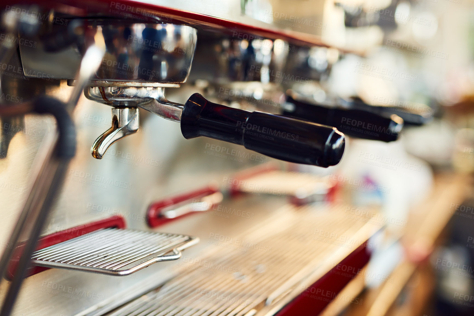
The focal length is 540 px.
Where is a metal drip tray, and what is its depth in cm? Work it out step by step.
Pixel: (114, 251)
Opposite edges: (31, 258), (197, 241)
Size in pixels = sqrt((197 - 31)^2 + (258 - 241)^2) = 167 px
Physical size: about 13.5 cm
Depth = focal length * physical size / size in pixels = 540 * 13.5 / 167 = 43.7 cm
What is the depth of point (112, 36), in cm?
36.3
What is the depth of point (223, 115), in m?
0.37
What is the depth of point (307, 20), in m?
0.58
